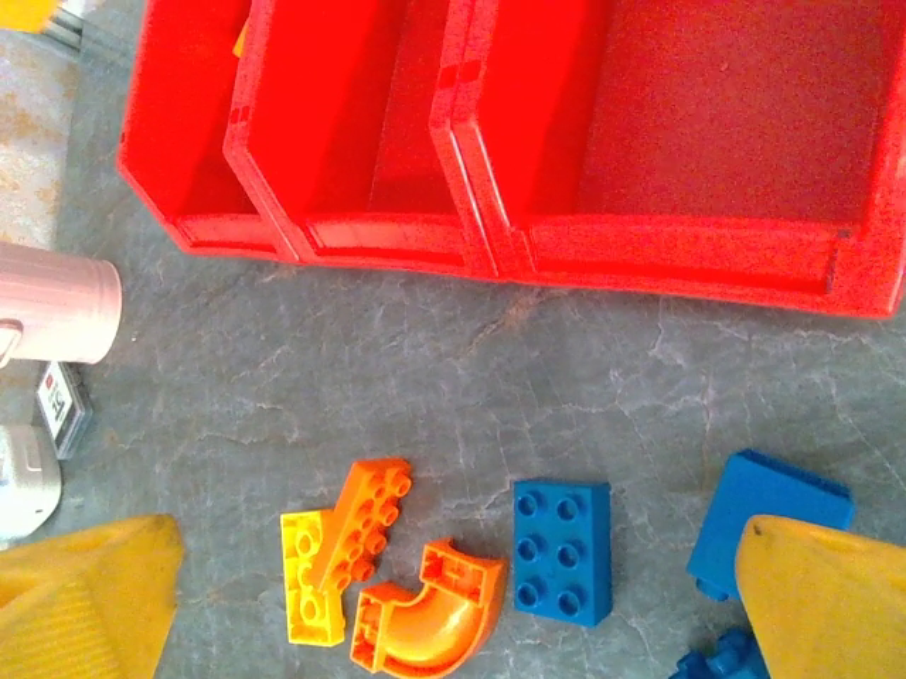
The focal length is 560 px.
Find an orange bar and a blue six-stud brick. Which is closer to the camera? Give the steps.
Orange bar: at (361, 526), depth ≈ 25.2 cm
Blue six-stud brick: at (561, 549), depth ≈ 19.7 cm
Comparison: 19.7 < 25.2
Closer to the camera: blue six-stud brick
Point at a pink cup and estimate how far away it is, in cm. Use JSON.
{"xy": [57, 304], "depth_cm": 42.4}
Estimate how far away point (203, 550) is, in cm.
35.7
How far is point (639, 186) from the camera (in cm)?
21.6
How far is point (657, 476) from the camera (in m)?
0.203
